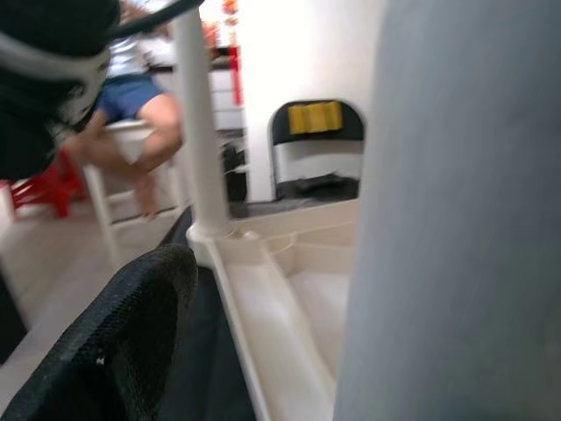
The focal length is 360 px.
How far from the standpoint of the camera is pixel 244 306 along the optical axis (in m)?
0.30

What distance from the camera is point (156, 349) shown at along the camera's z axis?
75mm

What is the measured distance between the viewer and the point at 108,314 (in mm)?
65

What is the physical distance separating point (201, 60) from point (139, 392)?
0.35m

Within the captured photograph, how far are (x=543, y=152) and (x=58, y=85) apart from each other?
0.21 m

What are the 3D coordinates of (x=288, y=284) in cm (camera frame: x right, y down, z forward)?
(0.7, 7.2, 32.9)

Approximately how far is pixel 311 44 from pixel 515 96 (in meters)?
0.84

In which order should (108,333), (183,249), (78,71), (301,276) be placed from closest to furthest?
(108,333) → (183,249) → (78,71) → (301,276)

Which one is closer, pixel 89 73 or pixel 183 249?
pixel 183 249

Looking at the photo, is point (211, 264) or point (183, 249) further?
point (211, 264)

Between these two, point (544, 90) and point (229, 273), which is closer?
point (544, 90)

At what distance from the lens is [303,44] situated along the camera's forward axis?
84.0cm

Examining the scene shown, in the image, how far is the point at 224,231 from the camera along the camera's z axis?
1.342 feet

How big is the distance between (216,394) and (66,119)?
0.678ft

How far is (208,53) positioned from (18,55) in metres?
0.23

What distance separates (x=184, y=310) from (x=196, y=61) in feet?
1.06

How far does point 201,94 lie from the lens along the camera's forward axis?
36.8 cm

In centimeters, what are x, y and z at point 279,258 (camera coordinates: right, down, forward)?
(-0.2, 5.3, 36.8)

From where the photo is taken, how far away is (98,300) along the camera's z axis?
0.07 m

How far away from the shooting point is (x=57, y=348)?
2.47 inches

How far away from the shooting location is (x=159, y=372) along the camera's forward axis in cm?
7.6

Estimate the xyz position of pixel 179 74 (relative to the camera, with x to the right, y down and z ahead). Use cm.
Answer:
(-10.4, -13.5, 35.9)

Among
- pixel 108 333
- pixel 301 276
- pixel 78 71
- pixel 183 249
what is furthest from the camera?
pixel 301 276
